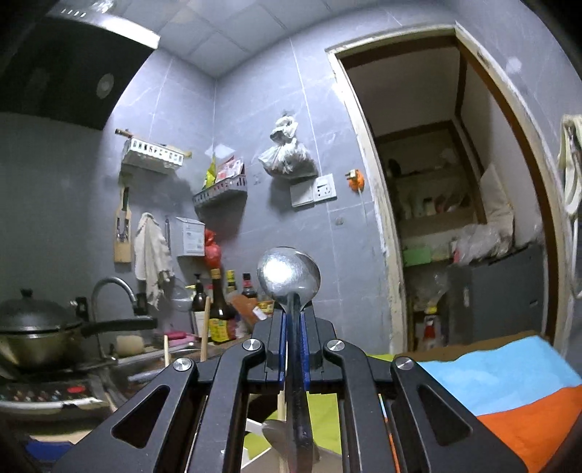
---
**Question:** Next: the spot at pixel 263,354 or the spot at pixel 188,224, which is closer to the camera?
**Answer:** The spot at pixel 263,354.

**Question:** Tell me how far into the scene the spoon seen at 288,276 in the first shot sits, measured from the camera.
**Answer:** 5.0 inches.

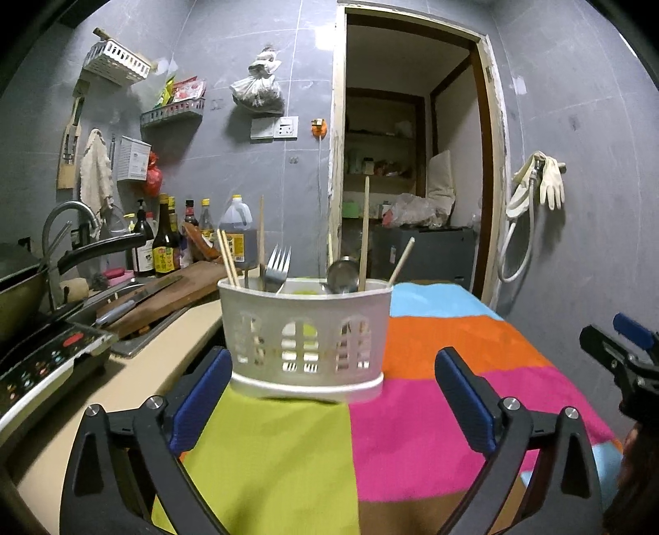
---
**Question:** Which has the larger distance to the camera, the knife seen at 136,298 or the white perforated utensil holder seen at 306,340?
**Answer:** The knife.

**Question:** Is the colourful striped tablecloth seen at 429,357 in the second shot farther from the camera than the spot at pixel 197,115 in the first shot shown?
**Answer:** No.

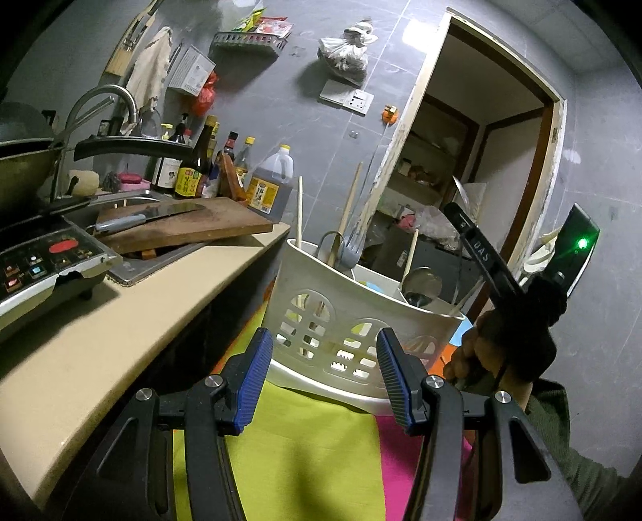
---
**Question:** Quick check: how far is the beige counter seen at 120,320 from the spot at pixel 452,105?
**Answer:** 99.7 inches.

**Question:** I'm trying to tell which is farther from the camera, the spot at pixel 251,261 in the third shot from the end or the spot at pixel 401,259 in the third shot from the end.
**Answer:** The spot at pixel 251,261 in the third shot from the end.

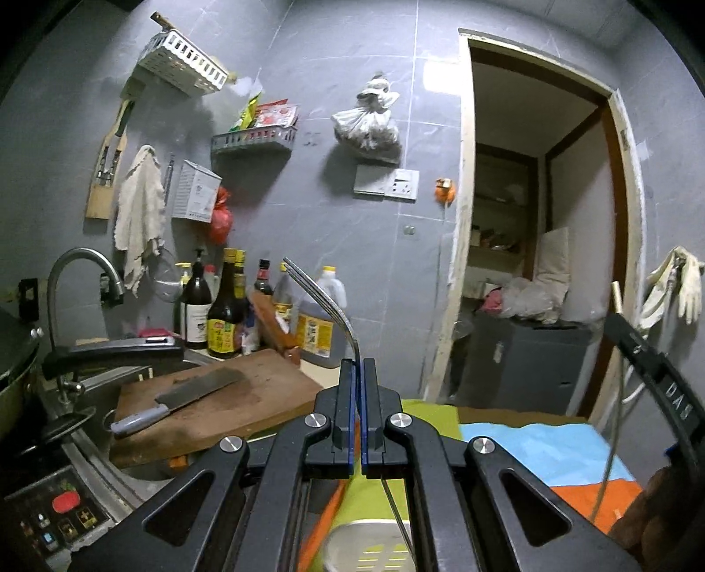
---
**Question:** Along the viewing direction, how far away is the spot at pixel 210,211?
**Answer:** 26.5 inches.

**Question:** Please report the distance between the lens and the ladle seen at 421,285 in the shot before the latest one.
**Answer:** 9.3 inches.

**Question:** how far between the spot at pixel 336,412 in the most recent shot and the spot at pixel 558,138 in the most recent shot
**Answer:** 86.5 inches.

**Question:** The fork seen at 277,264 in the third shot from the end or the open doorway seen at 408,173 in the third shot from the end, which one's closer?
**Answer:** The fork.

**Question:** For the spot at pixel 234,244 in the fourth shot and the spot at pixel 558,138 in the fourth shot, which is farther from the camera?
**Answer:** The spot at pixel 558,138 in the fourth shot.

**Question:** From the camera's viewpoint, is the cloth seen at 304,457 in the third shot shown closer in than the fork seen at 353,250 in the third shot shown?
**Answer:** Yes.

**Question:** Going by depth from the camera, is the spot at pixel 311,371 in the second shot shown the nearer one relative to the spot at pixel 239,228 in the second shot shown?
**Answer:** Yes.

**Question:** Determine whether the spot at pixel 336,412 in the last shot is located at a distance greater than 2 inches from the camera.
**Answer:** Yes.

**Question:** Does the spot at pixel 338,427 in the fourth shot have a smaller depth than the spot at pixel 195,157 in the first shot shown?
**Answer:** Yes.

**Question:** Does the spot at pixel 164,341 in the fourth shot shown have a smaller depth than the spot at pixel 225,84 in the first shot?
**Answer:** Yes.

